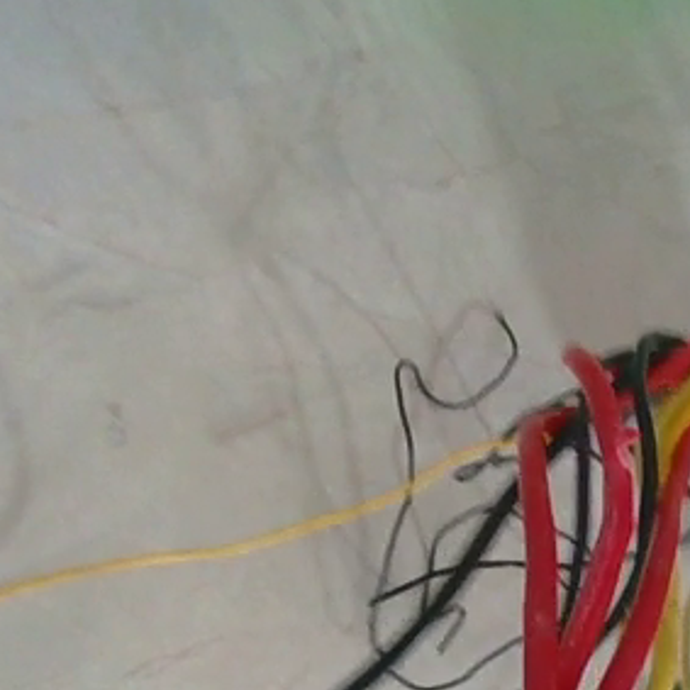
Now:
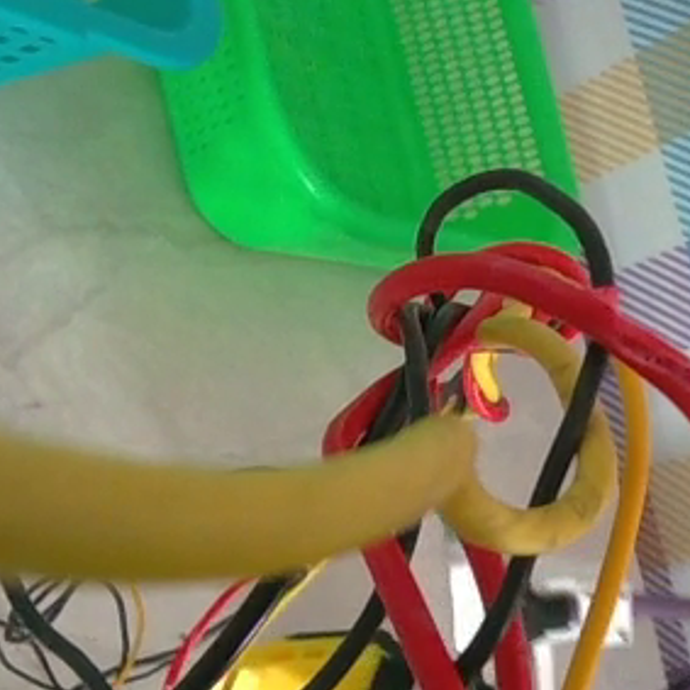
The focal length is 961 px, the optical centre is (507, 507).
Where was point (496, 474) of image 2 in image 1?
out of view
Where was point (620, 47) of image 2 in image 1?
out of view
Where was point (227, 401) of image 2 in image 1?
[542, 62]
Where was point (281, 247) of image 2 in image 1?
out of view
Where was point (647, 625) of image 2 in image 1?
out of view
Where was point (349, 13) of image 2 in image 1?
out of view
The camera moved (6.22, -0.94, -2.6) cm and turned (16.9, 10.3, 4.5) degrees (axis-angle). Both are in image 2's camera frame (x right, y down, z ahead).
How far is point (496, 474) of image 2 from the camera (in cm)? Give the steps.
Same point in image 1: out of view, so can't triangulate
Estimated depth ≈ 62.4 cm
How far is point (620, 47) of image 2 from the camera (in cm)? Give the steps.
Same point in image 1: out of view, so can't triangulate
Estimated depth ≈ 83.5 cm
